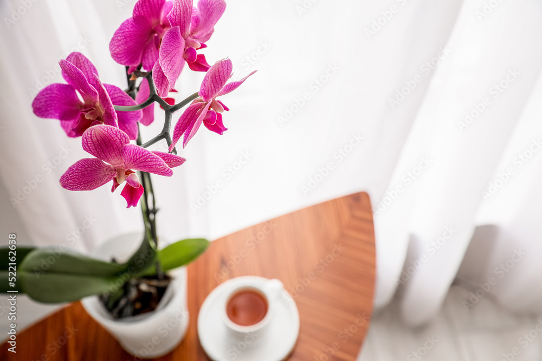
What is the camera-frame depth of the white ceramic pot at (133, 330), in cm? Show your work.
Edge pixels: (139, 232), (140, 357)
Actual size parallel to the image plane ~ 20.1 cm
Size in the image = sqrt((140 - 139)**2 + (357 - 232)**2) = 125 px
Focal length ~ 390 px
Depth = focal length * actual size / size in the image = 390 * 20.1 / 125 = 62.7 cm
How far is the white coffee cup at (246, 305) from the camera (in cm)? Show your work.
Edge pixels: (223, 294), (281, 294)
Actual size parallel to the image plane ~ 9.9 cm
Size in the image = 281 - 223 = 58 px
Depth = focal length * actual size / size in the image = 390 * 9.9 / 58 = 66.6 cm
